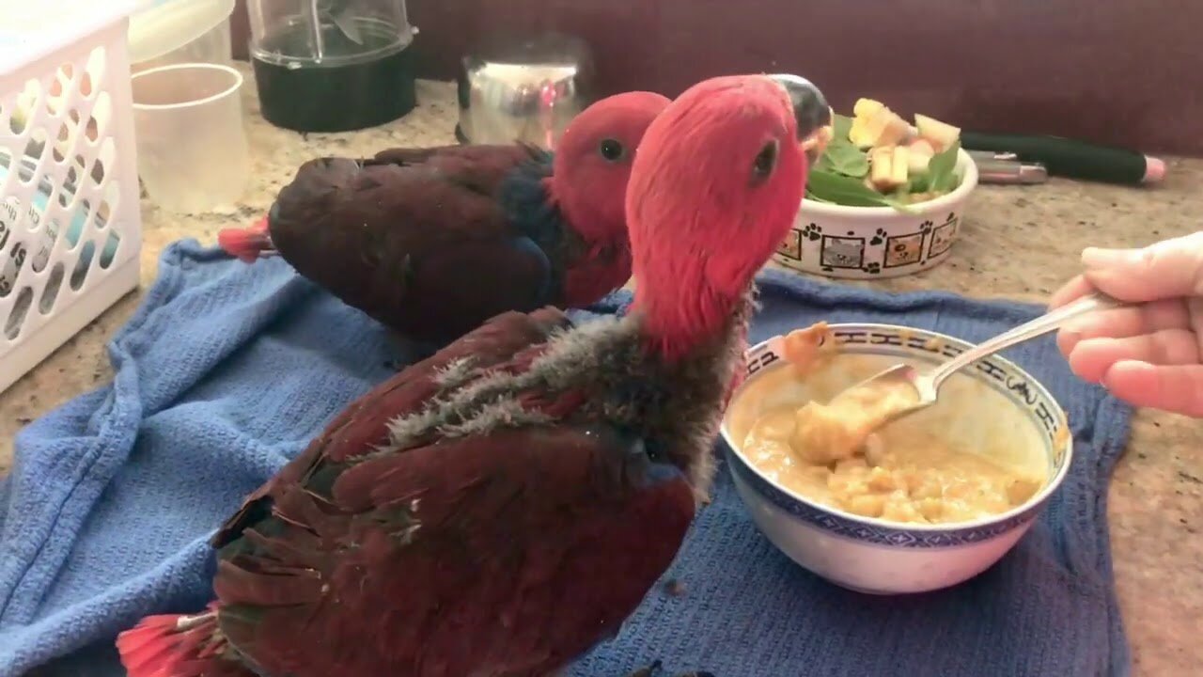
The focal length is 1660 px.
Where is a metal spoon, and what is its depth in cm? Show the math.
Location: (969, 356)
Edge pixels: (836, 395), (1108, 296)
Size in pixels = sqrt((1108 - 836)^2 + (395 - 296)^2) = 289 px
Real size: about 11.0 cm
Depth = focal length * real size / size in pixels = 1660 * 11.0 / 289 = 63.2 cm
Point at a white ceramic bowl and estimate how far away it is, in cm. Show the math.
Location: (893, 541)
Edge pixels: (751, 514), (1066, 420)
Size in pixels = sqrt((1066 - 751)^2 + (514 - 420)^2) = 329 px
Real size: about 11.5 cm
Depth = focal length * real size / size in pixels = 1660 * 11.5 / 329 = 58.0 cm
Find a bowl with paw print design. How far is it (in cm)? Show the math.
Location: (877, 235)
Edge pixels: (773, 259), (963, 211)
Size in pixels = sqrt((963 - 773)^2 + (259 - 211)^2) = 196 px
Real size: about 8.9 cm
Depth = focal length * real size / size in pixels = 1660 * 8.9 / 196 = 75.4 cm
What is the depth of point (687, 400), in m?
0.529
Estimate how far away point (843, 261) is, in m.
0.761
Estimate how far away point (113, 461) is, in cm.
64.0
